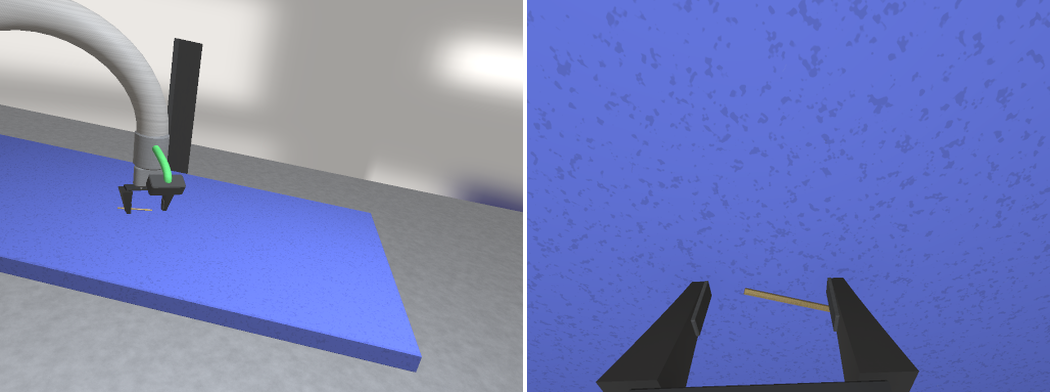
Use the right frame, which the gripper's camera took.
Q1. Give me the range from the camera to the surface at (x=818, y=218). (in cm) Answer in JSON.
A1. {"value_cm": 11.2}

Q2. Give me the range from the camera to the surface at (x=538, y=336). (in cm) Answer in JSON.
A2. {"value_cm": 16.0}

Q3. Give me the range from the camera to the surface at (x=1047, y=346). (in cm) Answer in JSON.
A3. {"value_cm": 17.0}

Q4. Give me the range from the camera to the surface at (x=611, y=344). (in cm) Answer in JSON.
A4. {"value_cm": 16.6}

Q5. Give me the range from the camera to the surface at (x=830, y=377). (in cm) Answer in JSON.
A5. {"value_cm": 19.3}

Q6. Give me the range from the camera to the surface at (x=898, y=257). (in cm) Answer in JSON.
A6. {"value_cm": 12.5}

